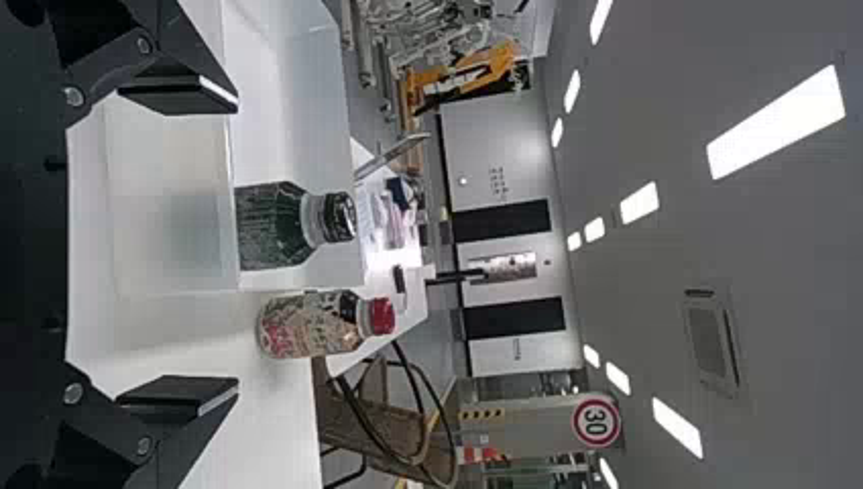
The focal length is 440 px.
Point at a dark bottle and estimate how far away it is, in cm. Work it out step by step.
Position in the image: (292, 221)
Opposite edges: (292, 185), (300, 264)
Apparent size = √((300 − 292)² + (264 − 185)²) = 79 px
Physical size ≈ 6.0 cm
Depth = focal length × physical size ÷ apparent size = 440 × 6.0 ÷ 79 = 33.4 cm
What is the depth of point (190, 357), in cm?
35.2
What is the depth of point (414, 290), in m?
1.767
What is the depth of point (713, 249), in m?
3.273
